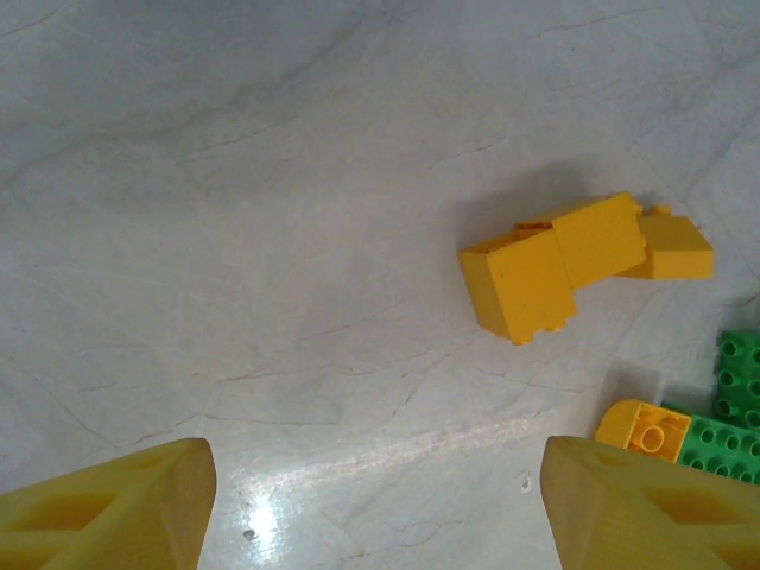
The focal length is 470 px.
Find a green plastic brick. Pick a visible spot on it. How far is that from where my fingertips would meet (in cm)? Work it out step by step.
Where the fingertips would meet: at (377, 462), depth ≈ 9.3 cm
Green plastic brick: at (738, 400), depth ≈ 24.2 cm
Ahead = object depth - fingertip depth = 24.2 - 9.3 = 14.9 cm
Right of the fingertips ≈ 19.0 cm
Down from the fingertips ≈ 2.5 cm
Total distance = sqrt(ahead^2 + right^2 + down^2) = sqrt(14.9^2 + 19.0^2 + 2.5^2) = 24.3 cm
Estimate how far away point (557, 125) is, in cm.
21.9
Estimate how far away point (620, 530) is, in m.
0.065
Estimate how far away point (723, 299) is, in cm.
24.8
